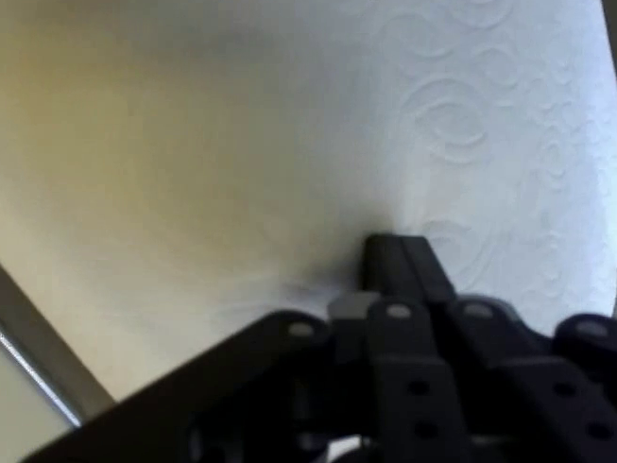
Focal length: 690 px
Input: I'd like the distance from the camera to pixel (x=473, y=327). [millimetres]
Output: Its depth is about 125 mm.
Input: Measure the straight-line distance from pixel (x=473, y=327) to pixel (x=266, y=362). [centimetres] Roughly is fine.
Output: I'd say 4 cm.
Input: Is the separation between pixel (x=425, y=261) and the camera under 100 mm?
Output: no
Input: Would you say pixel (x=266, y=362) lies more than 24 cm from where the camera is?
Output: no
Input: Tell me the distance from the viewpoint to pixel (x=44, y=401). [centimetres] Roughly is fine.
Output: The camera is 24 cm from pixel (x=44, y=401).
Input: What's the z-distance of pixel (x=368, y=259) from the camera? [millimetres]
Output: I'd say 164 mm.
